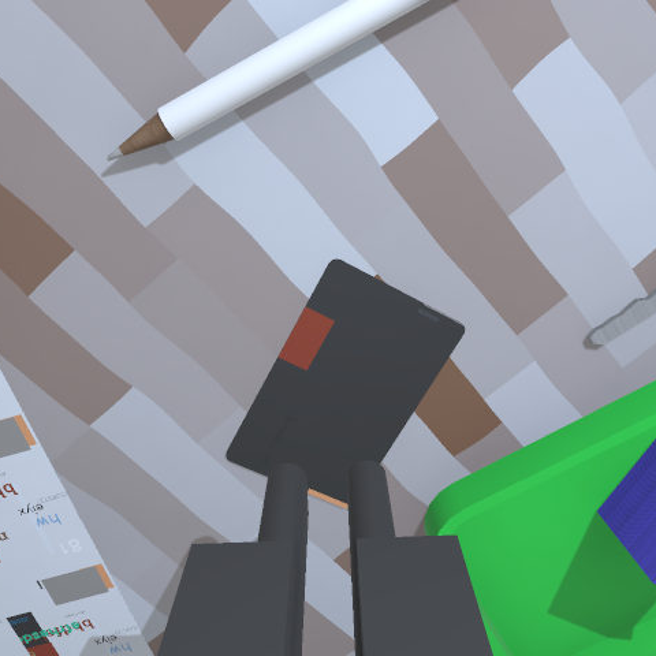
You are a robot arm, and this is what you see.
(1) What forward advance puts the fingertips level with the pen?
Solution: 0.045 meters
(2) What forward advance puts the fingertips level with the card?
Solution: 0.051 meters
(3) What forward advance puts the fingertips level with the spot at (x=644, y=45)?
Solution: 0.061 meters
